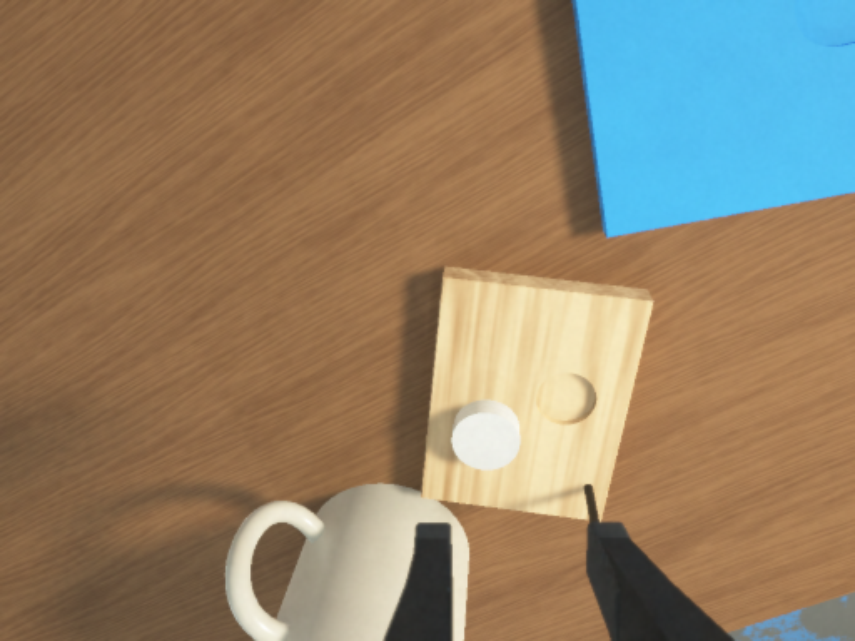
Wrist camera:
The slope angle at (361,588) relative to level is 90 degrees.
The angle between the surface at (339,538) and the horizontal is 90 degrees.
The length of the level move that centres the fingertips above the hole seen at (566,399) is 40 millimeters.
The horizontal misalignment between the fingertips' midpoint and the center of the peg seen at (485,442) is 49 millimeters.
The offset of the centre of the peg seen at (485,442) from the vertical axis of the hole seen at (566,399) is 38 millimeters.
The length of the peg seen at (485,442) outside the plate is 11 millimeters.
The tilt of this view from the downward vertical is 25 degrees.
